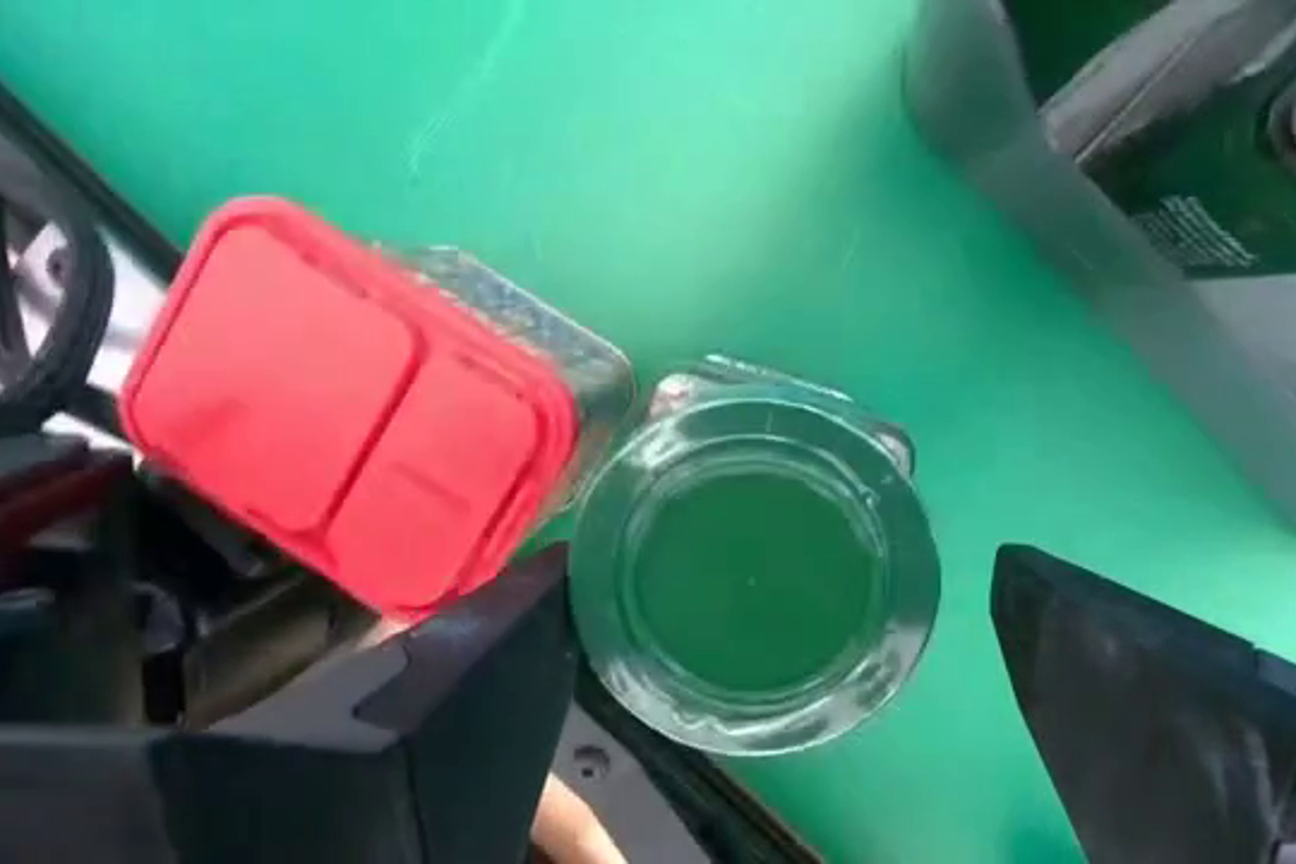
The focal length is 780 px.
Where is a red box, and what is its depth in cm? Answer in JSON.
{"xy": [354, 433], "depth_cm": 11.9}
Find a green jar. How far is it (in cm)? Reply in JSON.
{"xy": [752, 572], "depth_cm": 9.9}
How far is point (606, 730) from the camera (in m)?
0.187
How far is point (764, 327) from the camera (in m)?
0.195
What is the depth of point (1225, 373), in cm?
17.4
